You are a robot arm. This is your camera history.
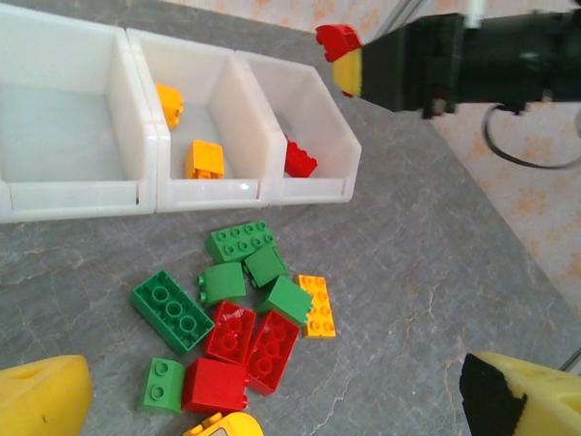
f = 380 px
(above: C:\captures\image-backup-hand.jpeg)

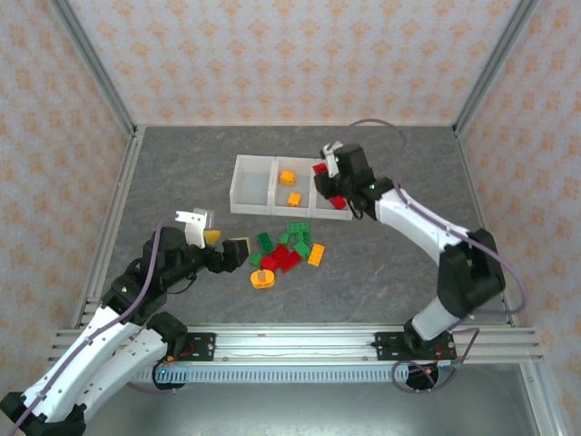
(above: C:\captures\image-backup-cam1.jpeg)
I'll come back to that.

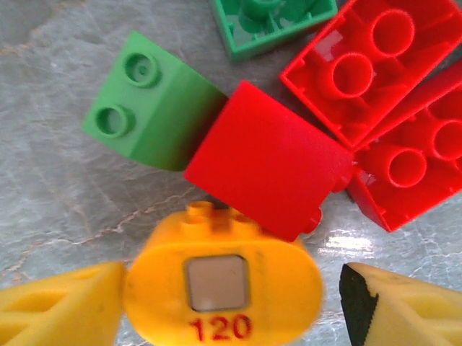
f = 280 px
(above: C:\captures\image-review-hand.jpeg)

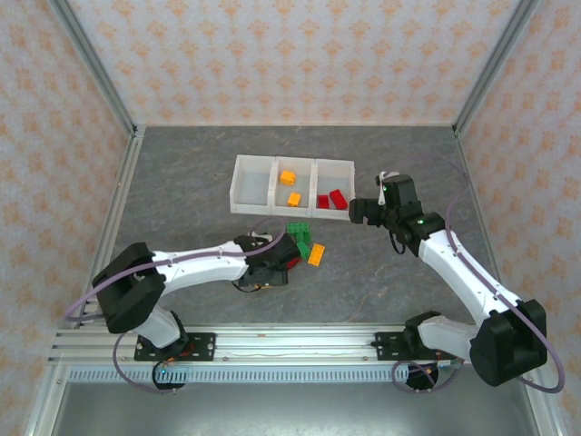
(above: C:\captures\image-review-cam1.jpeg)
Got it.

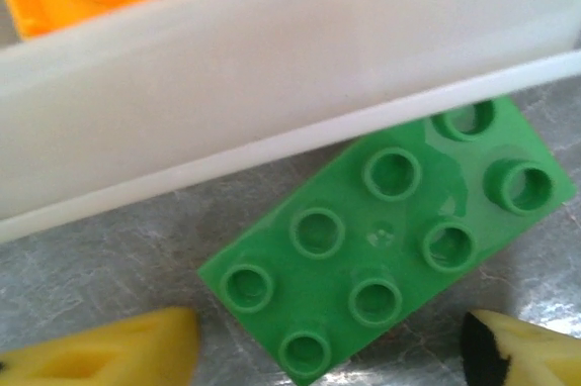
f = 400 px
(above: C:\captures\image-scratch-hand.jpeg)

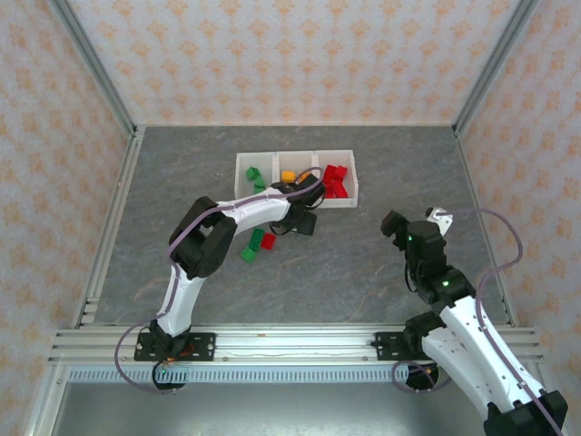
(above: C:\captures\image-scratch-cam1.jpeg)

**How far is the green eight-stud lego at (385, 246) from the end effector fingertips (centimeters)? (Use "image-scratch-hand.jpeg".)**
3.4

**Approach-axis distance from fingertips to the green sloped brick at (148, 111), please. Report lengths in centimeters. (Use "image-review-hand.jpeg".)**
0.9

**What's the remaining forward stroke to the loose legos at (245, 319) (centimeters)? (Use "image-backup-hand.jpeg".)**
19.4

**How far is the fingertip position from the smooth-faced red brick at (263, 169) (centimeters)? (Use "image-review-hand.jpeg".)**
3.9

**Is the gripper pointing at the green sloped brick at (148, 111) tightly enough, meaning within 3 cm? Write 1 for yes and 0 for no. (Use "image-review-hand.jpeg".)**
0

